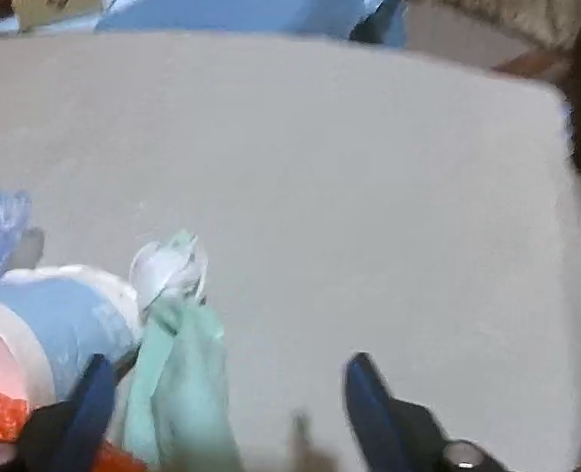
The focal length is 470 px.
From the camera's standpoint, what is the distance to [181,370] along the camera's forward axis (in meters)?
0.138

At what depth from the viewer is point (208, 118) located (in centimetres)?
31.5

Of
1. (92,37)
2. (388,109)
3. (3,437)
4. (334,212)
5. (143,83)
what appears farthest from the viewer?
(92,37)

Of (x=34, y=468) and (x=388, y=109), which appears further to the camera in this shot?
(x=388, y=109)

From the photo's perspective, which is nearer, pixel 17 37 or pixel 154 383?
pixel 154 383

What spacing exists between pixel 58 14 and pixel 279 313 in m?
0.492

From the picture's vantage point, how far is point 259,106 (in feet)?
1.065

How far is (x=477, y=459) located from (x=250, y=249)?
173 millimetres

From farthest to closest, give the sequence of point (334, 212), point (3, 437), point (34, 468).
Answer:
point (334, 212), point (3, 437), point (34, 468)

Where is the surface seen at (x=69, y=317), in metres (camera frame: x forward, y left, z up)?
(0.153, 0.079, -0.029)

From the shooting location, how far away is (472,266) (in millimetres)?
227

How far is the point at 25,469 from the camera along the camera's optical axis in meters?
0.066

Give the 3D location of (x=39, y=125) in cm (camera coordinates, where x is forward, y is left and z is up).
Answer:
(32.2, 19.4, 8.9)

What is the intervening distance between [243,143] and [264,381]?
162 millimetres

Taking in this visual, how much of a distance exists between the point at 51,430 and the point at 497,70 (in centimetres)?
171.1

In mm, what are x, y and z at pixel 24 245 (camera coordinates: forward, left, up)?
(236, 151, -5)

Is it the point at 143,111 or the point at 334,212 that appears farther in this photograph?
the point at 143,111

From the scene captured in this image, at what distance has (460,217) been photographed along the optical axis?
25.1 centimetres

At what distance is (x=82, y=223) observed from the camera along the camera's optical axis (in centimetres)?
24.7

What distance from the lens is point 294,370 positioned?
18.9 centimetres

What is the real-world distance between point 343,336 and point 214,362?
0.072m

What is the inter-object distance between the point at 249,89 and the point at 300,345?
21.5cm

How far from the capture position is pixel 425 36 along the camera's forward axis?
163.7cm
